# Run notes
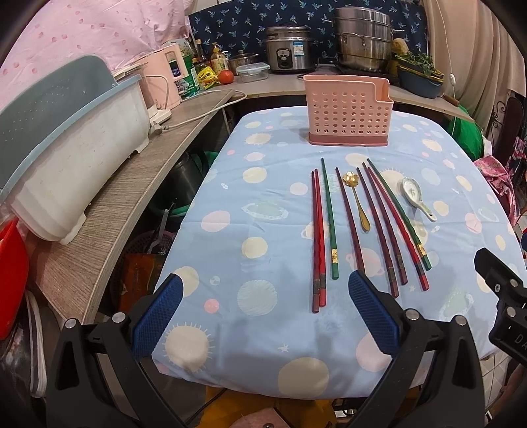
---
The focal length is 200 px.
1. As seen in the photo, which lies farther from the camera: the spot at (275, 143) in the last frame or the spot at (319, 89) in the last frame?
the spot at (275, 143) in the last frame
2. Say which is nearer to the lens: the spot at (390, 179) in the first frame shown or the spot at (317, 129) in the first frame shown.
the spot at (390, 179) in the first frame shown
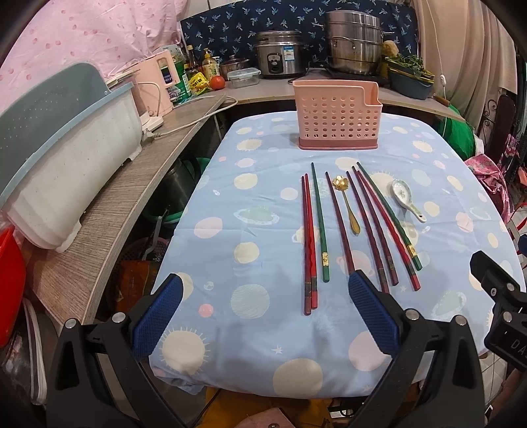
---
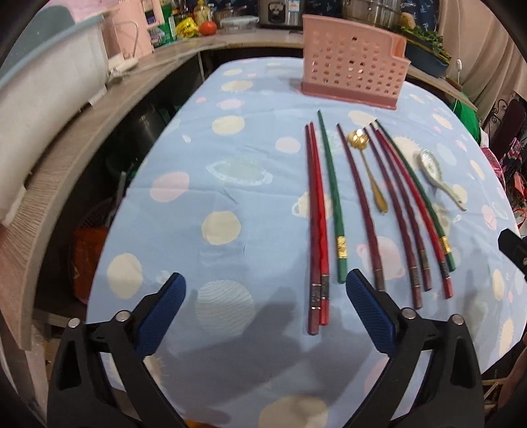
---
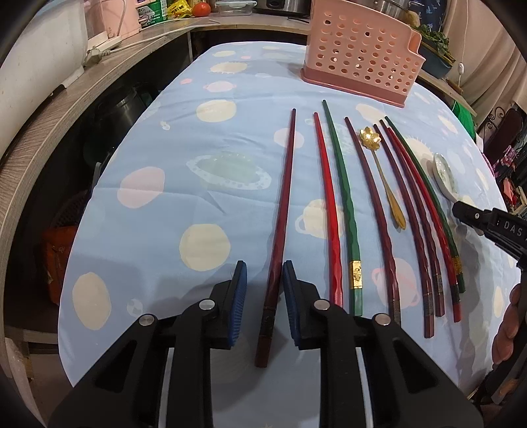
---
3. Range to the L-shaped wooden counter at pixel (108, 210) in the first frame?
27.7 centimeters
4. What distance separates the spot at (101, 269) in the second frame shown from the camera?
20.4 centimeters
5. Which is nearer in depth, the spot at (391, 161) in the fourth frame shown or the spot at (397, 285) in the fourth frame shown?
the spot at (397, 285) in the fourth frame shown
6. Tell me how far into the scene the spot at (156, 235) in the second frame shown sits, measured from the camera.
53.5 centimeters
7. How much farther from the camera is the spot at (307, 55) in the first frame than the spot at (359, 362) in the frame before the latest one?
61.7 centimeters
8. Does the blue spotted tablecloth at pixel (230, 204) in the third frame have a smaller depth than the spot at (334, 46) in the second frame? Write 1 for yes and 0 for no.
1
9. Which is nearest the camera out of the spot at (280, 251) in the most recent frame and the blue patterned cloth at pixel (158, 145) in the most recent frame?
the spot at (280, 251) in the most recent frame
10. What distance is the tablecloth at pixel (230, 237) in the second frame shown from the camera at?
29.7 centimeters
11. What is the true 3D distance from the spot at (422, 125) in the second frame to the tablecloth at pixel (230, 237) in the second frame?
68.6 centimeters
